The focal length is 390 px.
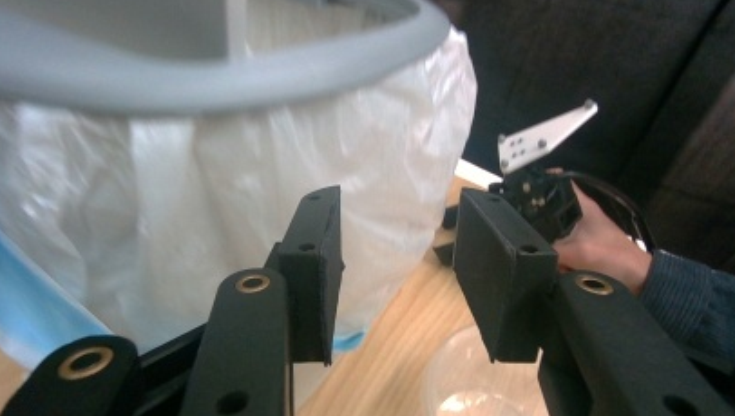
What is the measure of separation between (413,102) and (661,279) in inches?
12.51

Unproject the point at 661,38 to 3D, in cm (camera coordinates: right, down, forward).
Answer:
(71.5, -41.1, 95.4)

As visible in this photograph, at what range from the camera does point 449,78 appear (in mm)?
174

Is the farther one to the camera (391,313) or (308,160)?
(391,313)

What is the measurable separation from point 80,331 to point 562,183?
34.1 centimetres

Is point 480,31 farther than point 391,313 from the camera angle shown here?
Yes

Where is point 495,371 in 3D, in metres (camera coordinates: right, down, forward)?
(0.104, 0.133, 0.319)

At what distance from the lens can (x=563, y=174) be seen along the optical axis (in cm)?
33.6

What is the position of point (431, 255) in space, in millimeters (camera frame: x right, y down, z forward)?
(67, 50, 412)

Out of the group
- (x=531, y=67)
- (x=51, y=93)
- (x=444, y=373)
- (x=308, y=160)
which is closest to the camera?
(x=51, y=93)

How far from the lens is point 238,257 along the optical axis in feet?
0.380

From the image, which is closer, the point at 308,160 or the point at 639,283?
the point at 308,160

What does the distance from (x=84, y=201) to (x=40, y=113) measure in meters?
0.021

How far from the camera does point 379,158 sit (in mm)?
133

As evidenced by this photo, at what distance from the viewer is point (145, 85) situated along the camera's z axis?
3.40 inches

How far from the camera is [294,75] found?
0.339ft

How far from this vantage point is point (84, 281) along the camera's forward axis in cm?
10.2

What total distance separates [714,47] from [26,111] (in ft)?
4.114

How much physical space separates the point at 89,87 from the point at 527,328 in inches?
4.14

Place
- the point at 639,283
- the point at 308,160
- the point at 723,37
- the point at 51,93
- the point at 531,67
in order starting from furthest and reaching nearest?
the point at 531,67, the point at 723,37, the point at 639,283, the point at 308,160, the point at 51,93

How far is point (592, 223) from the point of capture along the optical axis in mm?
358

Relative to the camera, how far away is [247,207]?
10.8cm

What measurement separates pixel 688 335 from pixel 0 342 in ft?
1.404
